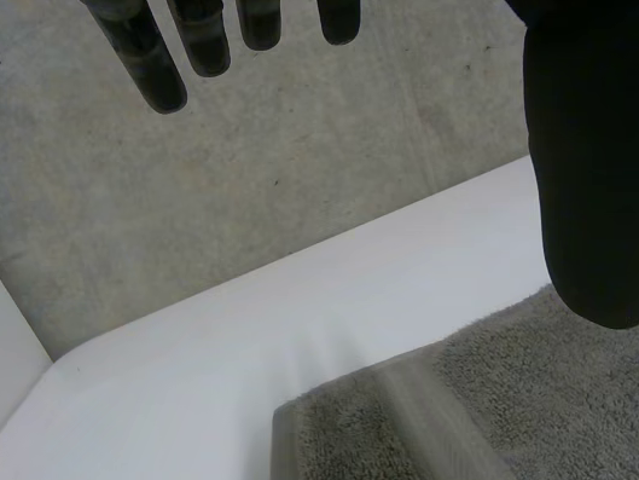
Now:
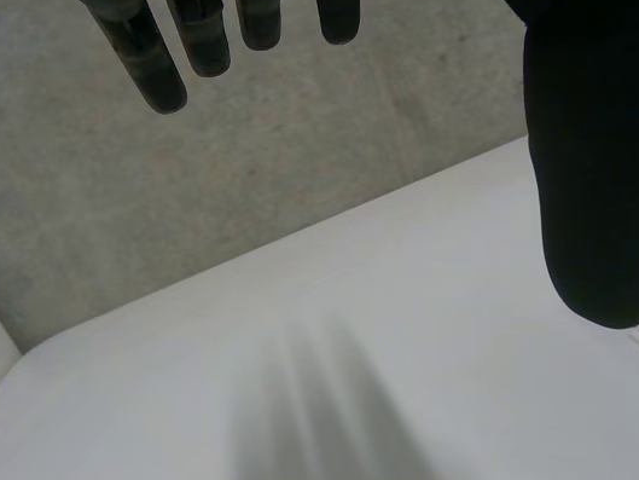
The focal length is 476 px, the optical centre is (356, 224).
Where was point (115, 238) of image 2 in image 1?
[143, 247]
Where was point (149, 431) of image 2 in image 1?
[183, 444]
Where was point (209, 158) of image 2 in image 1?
[236, 169]
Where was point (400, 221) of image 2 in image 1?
[427, 233]
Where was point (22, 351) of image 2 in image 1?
[52, 358]
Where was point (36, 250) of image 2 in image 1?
[67, 259]
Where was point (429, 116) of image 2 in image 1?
[454, 126]
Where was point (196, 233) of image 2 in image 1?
[222, 243]
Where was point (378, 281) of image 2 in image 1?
[408, 294]
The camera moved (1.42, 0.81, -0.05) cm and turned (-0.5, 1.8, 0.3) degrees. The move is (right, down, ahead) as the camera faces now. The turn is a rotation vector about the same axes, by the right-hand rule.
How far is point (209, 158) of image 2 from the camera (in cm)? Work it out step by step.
In image 1: (236, 169)
Lens distortion: small
With the camera's turn undone = (236, 169) rotated by (0.5, -1.8, -0.3) degrees = (220, 165)
Parallax in x = 220 - 209 = 11 px
Pixels from centre = 220 - 356 = -136 px
Depth = (focal length × move right - pixels from centre × move ahead) / parallax = (476 × 1.42 - (-136) × (-0.05)) / 11 = (675.92 - 6.8) / 11 = 669.12 / 11 = 60.8 cm
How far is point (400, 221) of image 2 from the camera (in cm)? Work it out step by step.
In image 1: (427, 233)
Lens distortion: small
With the camera's turn undone = (427, 233) rotated by (0.5, -1.8, -0.3) degrees = (412, 228)
Parallax in x = 412 - 400 = 12 px
Pixels from centre = 412 - 356 = 56 px
Depth = (focal length × move right - pixels from centre × move ahead) / parallax = (476 × 1.42 - 56 × (-0.05)) / 12 = (675.92 - (-2.8)) / 12 = 678.72 / 12 = 56.6 cm
